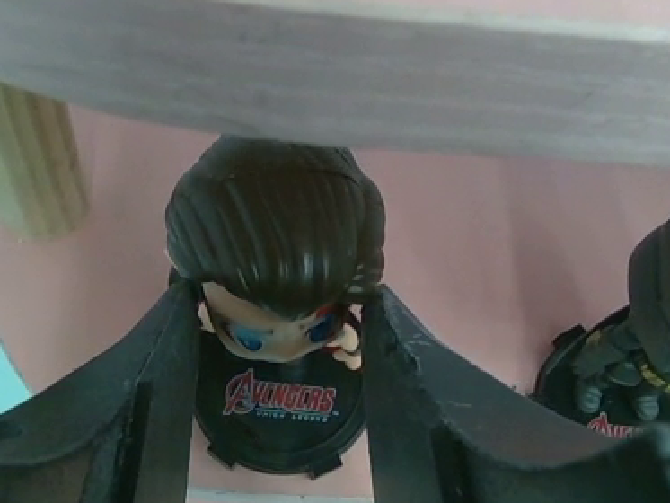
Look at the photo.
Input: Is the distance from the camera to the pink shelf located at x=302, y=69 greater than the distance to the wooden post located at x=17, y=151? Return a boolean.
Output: false
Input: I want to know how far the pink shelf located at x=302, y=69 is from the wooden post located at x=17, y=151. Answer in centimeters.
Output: 15.2 cm
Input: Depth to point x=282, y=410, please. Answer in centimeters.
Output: 19.1 cm
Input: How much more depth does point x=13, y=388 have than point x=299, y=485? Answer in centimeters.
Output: 18.4 cm
